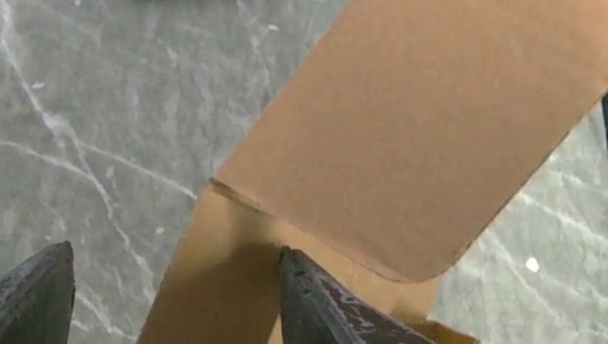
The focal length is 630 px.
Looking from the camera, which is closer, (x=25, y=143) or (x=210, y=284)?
(x=210, y=284)

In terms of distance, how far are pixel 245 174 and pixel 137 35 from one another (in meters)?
0.363

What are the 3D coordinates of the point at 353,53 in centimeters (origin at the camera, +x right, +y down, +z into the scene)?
(1.0, -2.6, 14.3)

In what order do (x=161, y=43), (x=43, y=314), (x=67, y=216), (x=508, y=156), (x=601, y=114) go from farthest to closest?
1. (x=601, y=114)
2. (x=161, y=43)
3. (x=67, y=216)
4. (x=508, y=156)
5. (x=43, y=314)

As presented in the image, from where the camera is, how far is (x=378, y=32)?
14.3 cm

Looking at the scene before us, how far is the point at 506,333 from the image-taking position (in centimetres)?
46.9

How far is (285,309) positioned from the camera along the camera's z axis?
0.133m

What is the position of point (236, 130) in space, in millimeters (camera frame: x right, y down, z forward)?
(-51, -31, 465)

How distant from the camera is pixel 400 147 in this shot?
0.136 meters

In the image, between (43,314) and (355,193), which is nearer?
(43,314)

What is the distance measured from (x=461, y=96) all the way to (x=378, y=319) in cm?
5.6

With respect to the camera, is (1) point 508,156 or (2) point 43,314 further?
(1) point 508,156

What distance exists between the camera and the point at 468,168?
5.22 inches

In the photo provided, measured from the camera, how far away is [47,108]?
431mm

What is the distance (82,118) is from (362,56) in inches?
13.40

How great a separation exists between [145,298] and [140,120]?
0.424 ft

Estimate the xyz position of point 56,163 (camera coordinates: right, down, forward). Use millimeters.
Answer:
(-173, -6, 419)

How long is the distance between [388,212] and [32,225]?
0.334 metres

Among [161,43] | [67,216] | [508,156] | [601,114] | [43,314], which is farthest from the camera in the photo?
[601,114]

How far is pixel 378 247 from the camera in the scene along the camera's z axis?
133mm

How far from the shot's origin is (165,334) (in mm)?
143

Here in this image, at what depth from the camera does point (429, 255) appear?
0.130 m
